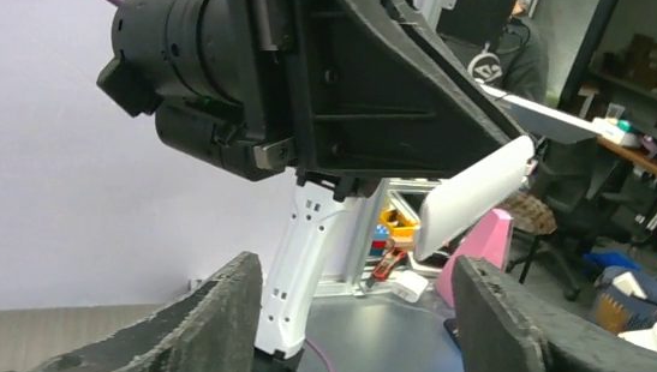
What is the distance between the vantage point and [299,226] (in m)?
0.57

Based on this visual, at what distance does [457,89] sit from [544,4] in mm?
5117

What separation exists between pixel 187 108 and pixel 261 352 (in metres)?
0.39

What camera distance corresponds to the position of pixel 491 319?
0.10 metres

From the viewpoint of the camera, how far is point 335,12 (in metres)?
0.20

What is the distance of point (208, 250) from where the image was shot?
2.905 feet

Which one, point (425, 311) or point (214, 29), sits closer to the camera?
point (214, 29)

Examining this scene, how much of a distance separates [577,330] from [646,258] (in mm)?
3851

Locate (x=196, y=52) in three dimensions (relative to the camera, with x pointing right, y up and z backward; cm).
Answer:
(-5.8, 5.9, -23.6)

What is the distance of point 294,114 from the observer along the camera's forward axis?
0.21 metres

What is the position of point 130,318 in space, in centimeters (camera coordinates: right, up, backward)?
(-29.6, -20.0, -80.2)

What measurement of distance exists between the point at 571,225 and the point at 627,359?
9.596 feet

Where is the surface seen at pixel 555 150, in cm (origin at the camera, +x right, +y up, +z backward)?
(124.4, 19.4, -274.3)

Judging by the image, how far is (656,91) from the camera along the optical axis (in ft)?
12.58

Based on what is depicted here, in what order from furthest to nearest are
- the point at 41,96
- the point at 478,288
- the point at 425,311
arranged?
the point at 425,311 > the point at 41,96 > the point at 478,288

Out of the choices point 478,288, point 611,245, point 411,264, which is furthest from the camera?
point 611,245

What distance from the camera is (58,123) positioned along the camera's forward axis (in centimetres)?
71.9

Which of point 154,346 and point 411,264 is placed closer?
point 154,346

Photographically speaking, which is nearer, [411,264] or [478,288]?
[478,288]

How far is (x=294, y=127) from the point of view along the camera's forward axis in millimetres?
216

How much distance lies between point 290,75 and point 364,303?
795 mm

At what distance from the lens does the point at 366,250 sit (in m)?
0.99

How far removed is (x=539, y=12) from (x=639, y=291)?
3.18 metres
